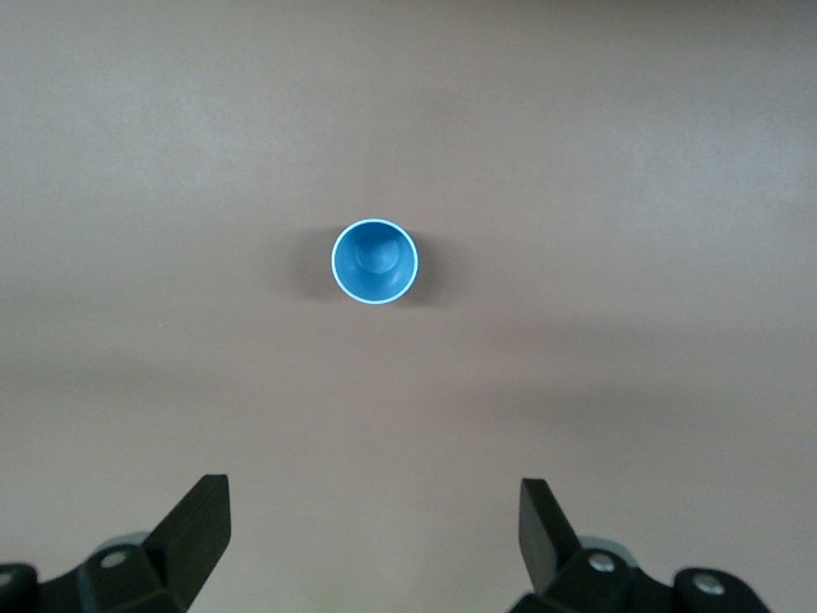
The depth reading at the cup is 55.7 centimeters.
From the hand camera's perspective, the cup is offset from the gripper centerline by 6.5 centimeters up.
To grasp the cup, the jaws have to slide left.
